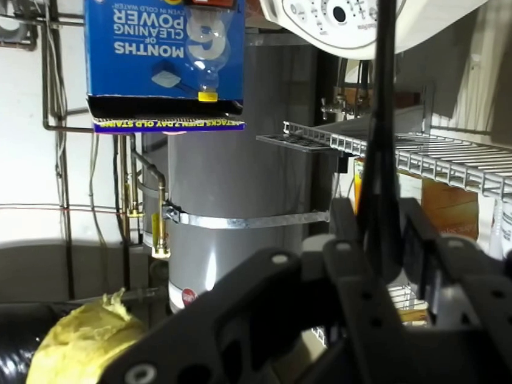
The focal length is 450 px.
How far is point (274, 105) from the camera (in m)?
1.279
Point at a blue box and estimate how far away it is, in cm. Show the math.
Pixel: (149, 76)
Endpoints: (85, 41), (243, 41)
Apparent size = 243 − 85 = 158 px
Actual size ≈ 27.3 cm
Depth = focal length × actual size ÷ apparent size = 450 × 27.3 ÷ 158 = 77.8 cm
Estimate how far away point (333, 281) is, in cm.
10.6
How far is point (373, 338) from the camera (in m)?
0.083
